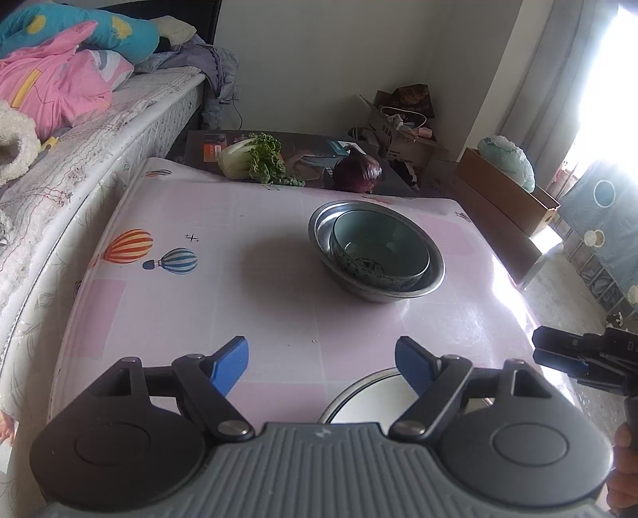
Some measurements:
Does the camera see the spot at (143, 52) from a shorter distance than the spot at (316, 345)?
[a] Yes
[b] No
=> b
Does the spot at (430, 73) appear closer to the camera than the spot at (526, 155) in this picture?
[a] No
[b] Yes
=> a
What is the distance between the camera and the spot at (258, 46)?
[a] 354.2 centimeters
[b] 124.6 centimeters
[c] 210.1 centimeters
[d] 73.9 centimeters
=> b
